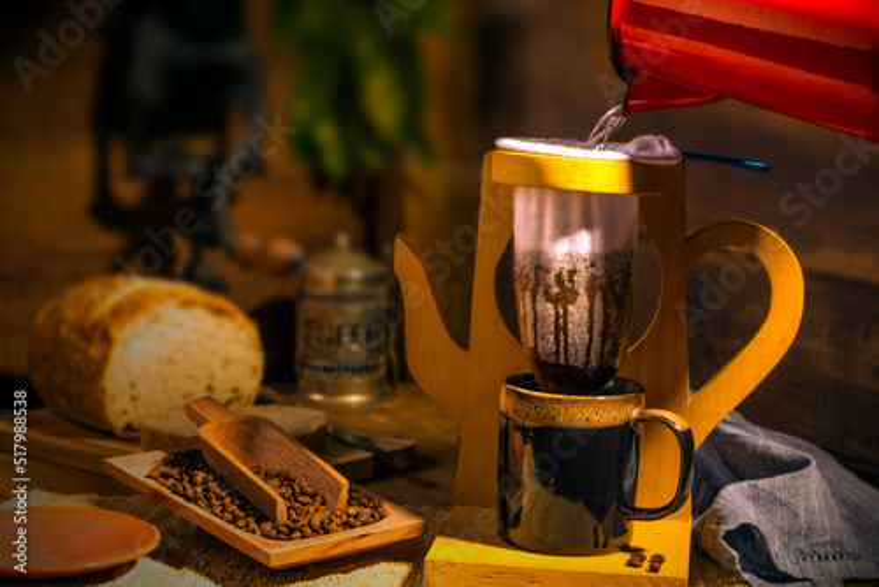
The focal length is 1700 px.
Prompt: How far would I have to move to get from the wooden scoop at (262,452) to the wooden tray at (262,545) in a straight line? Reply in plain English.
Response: I get 10.9cm.

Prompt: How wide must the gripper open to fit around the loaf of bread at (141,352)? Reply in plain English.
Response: Somewhere near 11.8cm.

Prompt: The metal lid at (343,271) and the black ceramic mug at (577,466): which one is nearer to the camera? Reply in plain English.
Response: Pretty sure it's the black ceramic mug.

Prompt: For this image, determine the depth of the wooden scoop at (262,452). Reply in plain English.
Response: It's roughly 106.5cm from the lens.

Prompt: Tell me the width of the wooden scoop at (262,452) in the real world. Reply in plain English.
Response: roughly 4.6cm

